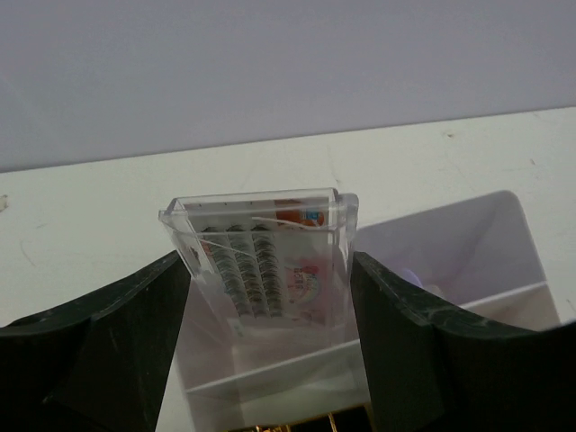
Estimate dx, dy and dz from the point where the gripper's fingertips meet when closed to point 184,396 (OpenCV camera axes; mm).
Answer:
(-41, 69, 20)

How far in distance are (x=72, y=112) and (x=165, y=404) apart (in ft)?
0.951

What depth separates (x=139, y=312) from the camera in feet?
0.326

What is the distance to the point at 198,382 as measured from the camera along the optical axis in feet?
0.623

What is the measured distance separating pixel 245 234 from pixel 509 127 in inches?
14.60

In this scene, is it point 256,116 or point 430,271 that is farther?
point 256,116

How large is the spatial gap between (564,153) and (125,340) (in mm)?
423

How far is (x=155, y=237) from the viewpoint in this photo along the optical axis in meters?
0.351

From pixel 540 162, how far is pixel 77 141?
1.588 ft

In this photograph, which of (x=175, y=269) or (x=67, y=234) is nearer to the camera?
(x=175, y=269)

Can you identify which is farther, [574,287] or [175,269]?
[574,287]

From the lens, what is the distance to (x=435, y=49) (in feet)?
1.026

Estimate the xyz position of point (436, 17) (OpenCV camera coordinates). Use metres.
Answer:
(0.128, -0.166, 0.287)

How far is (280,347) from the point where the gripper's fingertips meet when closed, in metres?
0.155

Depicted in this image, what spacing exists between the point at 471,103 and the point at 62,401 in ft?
1.369

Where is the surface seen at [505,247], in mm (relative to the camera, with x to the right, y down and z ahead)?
(127, 16, 198)

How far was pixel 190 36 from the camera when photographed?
290 mm

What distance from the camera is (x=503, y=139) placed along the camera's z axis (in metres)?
0.365

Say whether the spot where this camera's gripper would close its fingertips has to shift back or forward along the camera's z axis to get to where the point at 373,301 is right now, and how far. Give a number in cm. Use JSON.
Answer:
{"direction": "back", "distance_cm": 3.8}

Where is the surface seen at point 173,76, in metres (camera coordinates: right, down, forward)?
(-0.099, -0.131, 0.322)

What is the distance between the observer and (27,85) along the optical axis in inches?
12.67

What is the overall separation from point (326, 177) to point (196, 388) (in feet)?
0.812

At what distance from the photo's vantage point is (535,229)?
310mm

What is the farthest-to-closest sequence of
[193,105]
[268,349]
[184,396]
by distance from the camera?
[193,105], [268,349], [184,396]

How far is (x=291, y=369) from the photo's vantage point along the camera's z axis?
18.7cm

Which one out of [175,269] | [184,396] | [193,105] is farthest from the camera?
[193,105]

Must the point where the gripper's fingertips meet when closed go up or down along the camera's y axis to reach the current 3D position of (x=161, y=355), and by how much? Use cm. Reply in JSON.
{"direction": "down", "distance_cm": 2.8}
